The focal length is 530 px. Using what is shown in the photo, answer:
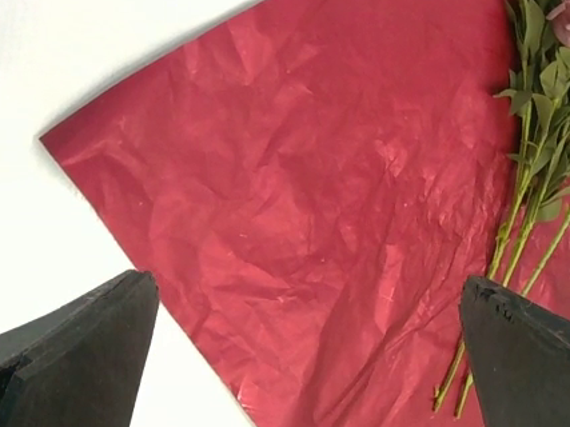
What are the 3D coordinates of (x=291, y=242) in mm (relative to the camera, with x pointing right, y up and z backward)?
(5, -19, -344)

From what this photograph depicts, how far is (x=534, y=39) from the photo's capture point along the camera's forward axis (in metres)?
0.382

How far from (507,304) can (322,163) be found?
24.1 cm

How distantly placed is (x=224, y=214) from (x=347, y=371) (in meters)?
0.159

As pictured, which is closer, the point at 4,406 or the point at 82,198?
the point at 4,406

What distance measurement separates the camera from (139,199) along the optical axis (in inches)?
11.44

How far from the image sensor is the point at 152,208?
0.970ft

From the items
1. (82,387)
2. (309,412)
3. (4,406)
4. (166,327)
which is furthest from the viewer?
(309,412)

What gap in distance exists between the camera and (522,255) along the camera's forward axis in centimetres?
45.9

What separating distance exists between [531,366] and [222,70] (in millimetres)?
245

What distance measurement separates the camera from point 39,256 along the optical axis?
0.274 m

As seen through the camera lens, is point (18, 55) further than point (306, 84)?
No

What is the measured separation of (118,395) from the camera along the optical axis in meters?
0.122

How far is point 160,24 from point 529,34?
26.8 cm

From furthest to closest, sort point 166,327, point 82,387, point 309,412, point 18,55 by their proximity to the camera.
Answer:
point 309,412 → point 166,327 → point 18,55 → point 82,387

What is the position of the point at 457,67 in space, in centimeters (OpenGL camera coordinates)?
(12.7, 10.8, -37.9)

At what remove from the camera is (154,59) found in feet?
0.925

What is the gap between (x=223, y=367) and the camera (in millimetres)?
334

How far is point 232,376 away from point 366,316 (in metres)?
0.109

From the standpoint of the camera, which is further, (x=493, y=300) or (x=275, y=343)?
(x=275, y=343)

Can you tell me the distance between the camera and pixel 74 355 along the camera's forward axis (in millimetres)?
100

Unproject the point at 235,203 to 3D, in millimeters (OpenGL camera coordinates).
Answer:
(-29, 6, -320)

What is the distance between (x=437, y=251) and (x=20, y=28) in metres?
0.314
